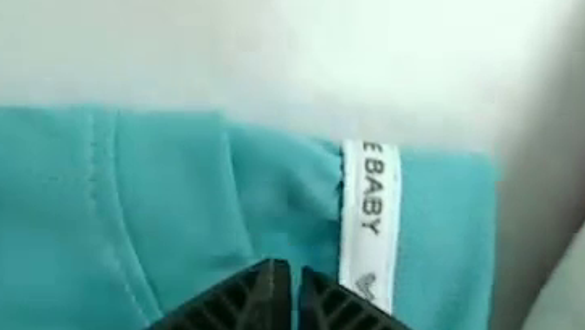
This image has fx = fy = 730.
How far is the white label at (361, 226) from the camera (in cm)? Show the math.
Actual size: about 1.1 cm
Endpoints: (342, 226), (398, 228)
Size in the image = sqrt((398 - 342)^2 + (228 - 226)^2) = 56 px
Distance = focal length * actual size / size in the image = 730 * 1.1 / 56 = 14.3 cm
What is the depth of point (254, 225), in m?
0.14
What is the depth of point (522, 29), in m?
0.13
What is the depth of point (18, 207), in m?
0.14
